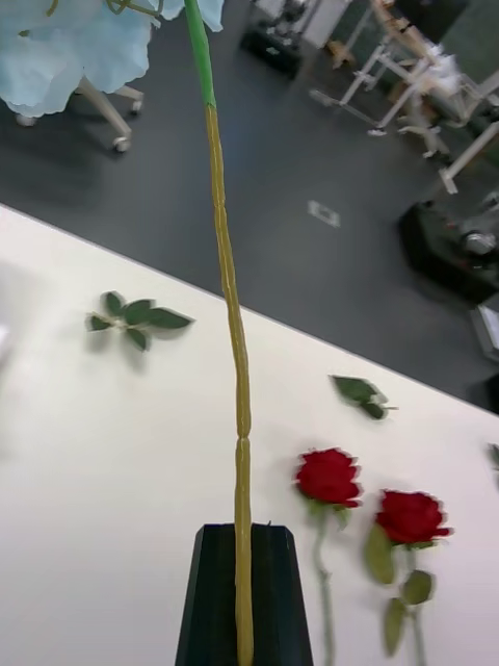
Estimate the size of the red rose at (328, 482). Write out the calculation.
Physical size ~ 6.4 cm
Endpoints: (325, 502), (334, 448)
Size in the image = sqrt((334 - 325)**2 + (502 - 448)**2) = 55 px
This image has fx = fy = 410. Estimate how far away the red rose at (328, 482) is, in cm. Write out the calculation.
Depth = focal length * physical size / size in the image = 410 * 6.4 / 55 = 47.7 cm
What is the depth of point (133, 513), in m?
0.42
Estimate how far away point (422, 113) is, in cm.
474.9
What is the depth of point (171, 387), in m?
0.52
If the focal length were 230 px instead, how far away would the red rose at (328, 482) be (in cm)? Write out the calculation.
Depth = focal length * physical size / size in the image = 230 * 6.4 / 55 = 26.8 cm
